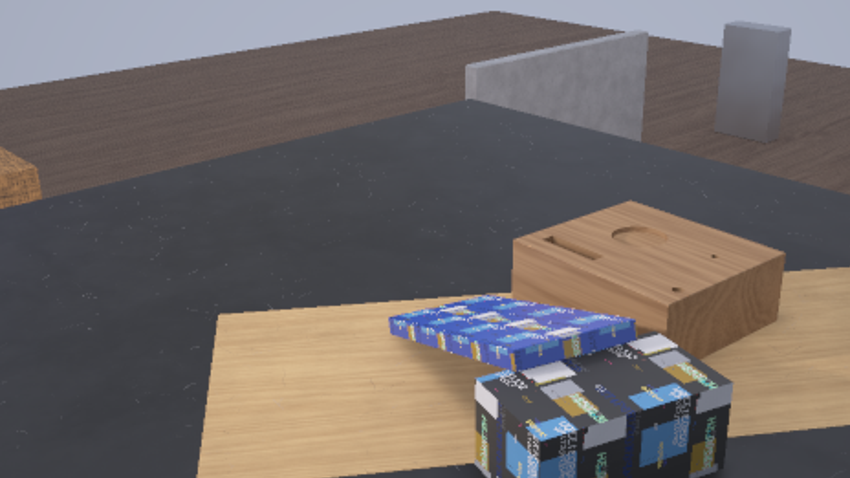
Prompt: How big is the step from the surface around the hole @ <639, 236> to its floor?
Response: 0.5 centimeters

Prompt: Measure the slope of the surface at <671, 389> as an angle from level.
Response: 1°

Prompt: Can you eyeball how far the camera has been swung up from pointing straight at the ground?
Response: 68°

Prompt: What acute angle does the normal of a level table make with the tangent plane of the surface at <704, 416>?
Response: 0°

